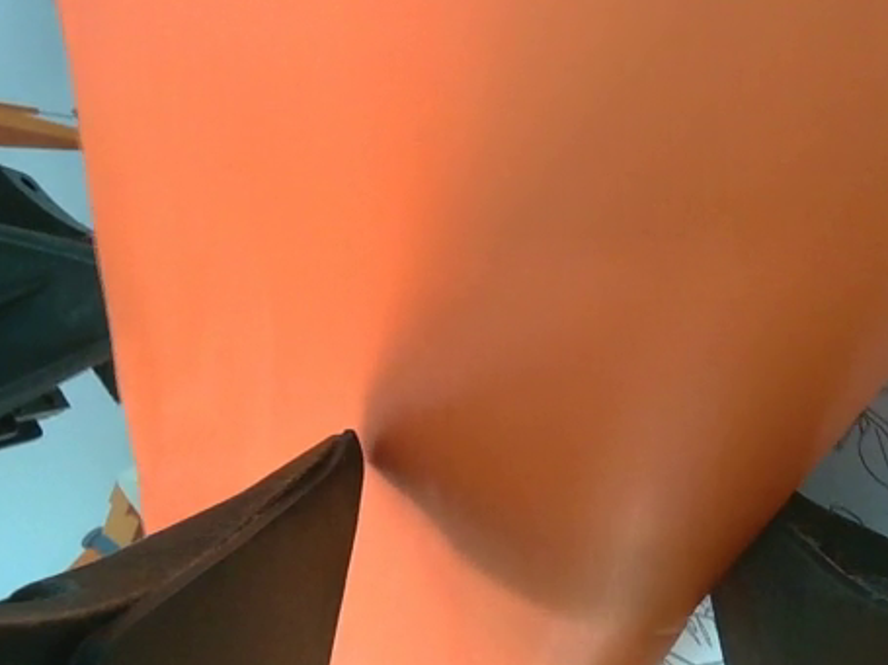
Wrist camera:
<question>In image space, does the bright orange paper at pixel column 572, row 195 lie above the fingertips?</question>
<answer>yes</answer>
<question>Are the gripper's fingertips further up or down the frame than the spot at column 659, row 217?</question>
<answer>down</answer>
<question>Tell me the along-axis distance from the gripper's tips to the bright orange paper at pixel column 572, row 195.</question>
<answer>7 mm</answer>
